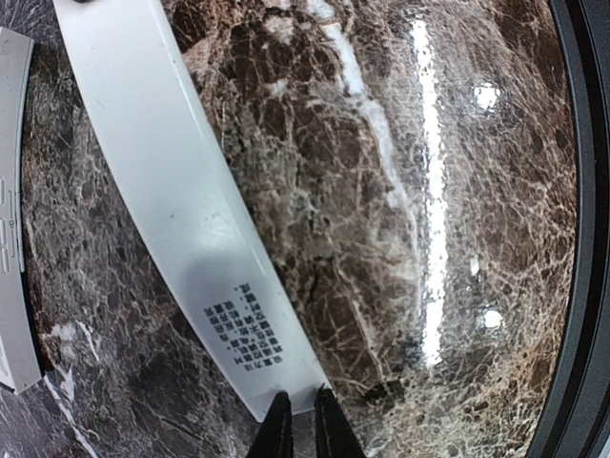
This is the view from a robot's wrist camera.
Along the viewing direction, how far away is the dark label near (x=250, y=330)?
I'd say 8.6 cm.
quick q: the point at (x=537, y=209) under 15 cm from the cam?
yes
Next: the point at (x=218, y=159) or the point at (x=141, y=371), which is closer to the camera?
The point at (x=218, y=159) is in front.
